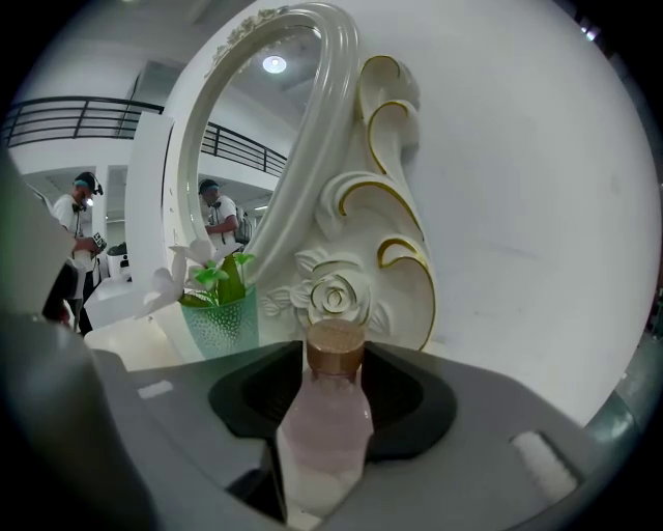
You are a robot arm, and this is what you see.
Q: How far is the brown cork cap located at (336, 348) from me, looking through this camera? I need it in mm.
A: 79
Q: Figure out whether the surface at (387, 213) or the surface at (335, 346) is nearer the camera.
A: surface at (335, 346)
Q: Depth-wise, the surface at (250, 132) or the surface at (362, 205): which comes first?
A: surface at (362, 205)
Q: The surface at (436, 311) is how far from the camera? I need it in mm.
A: 105
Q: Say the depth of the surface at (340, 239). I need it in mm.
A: 135
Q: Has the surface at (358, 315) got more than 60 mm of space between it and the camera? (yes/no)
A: yes
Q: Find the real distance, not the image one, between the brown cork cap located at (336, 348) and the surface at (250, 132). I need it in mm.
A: 5009
